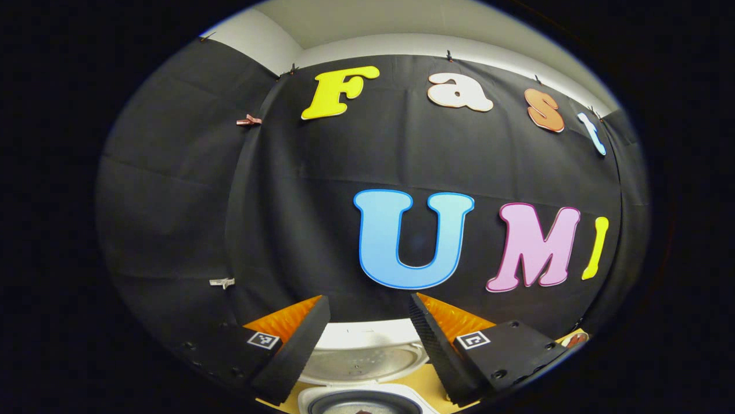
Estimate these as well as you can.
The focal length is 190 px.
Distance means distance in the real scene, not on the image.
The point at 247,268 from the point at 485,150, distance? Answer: 913 millimetres
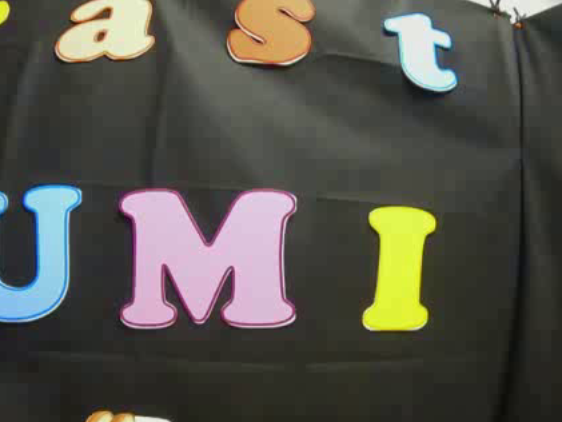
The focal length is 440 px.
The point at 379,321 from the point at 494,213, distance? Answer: 435 millimetres
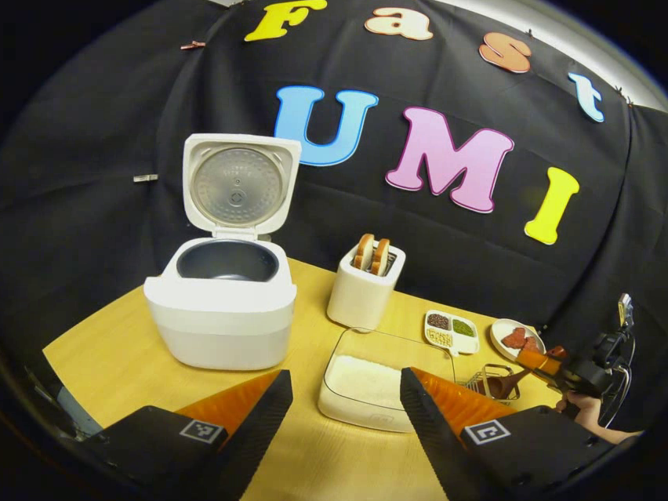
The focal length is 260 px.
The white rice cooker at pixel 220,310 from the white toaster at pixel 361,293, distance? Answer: 295 millimetres
